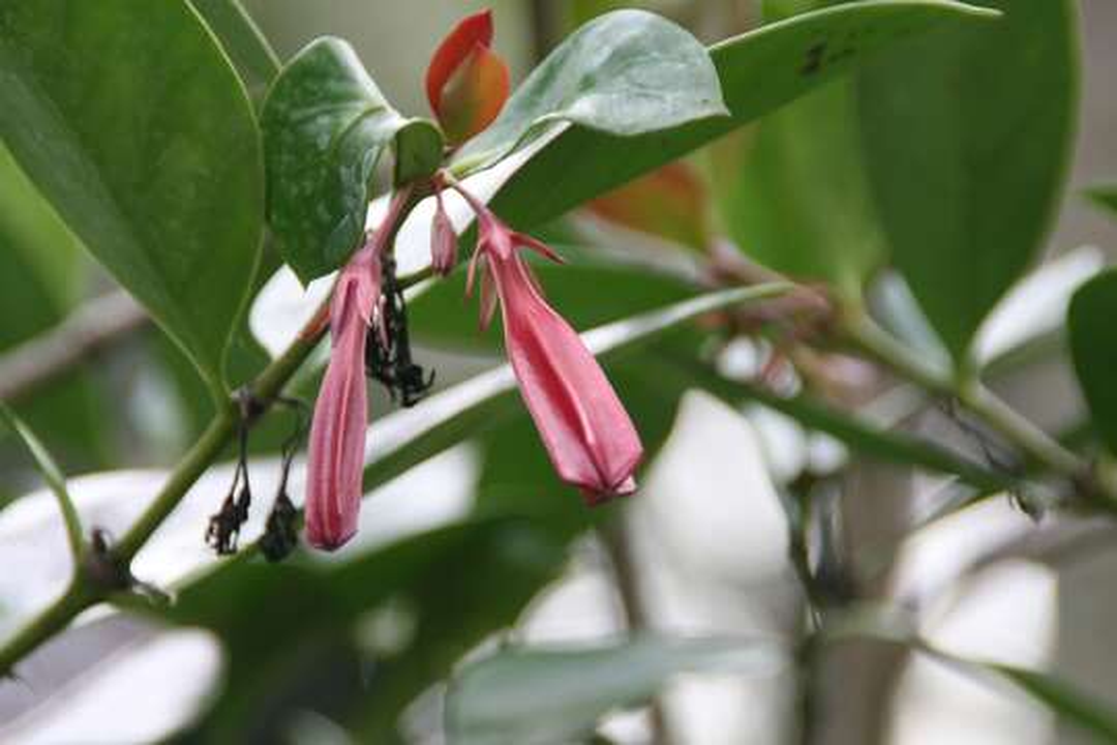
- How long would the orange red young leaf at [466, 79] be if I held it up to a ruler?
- 0.013 m
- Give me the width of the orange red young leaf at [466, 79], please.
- 0.009 m
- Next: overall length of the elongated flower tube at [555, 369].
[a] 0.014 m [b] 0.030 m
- b
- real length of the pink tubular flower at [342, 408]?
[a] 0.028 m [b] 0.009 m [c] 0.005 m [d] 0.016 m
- a
